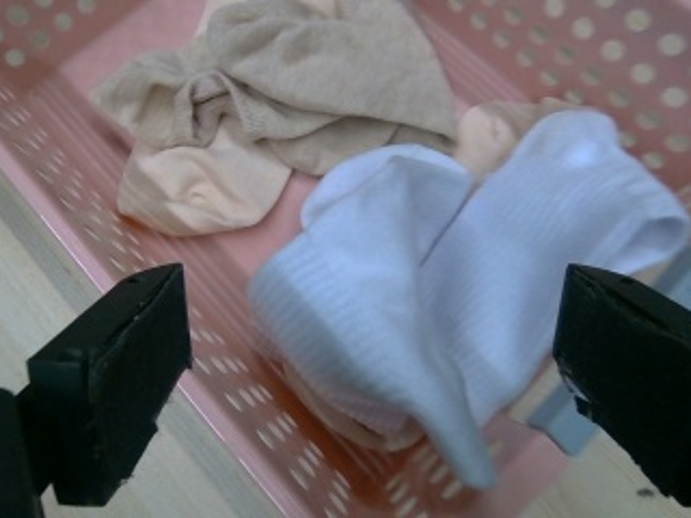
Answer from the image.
> Point to a white sock.
(458, 268)
